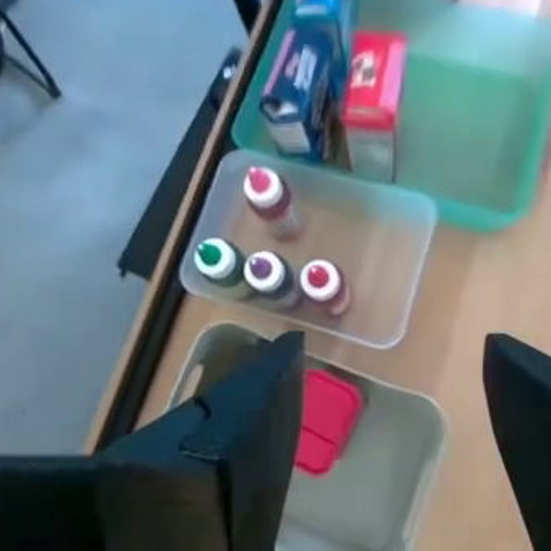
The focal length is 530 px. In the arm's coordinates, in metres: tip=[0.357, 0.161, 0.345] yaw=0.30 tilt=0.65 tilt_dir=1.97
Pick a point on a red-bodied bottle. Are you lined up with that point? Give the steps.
Red-bodied bottle: at (265, 187)
Spot straight below the gripper: (392, 409)
Gap right in the picture ≈ -0.090 m
Gap up in the picture ≈ 0.159 m
Picture right, in the arm's axes = (cos(yaw), sin(yaw)) = (cos(0.30), sin(0.30)) = (0.955, 0.296)
Picture up, in the arm's axes = (-sin(yaw), cos(yaw)) = (-0.296, 0.955)
Move = gap right × picture right + gap up × picture up = -0.090 × (0.955, 0.296) + 0.159 × (-0.296, 0.955) = (-0.133, 0.125) m
Target = tip + move = (0.357, 0.161) + (-0.133, 0.125) = (0.224, 0.286) m
Distance to move = √((-0.133)² + 0.125²) = 0.183 m
Lined up (within 0.02 m)? 0.183 ≥ 0.02, so no
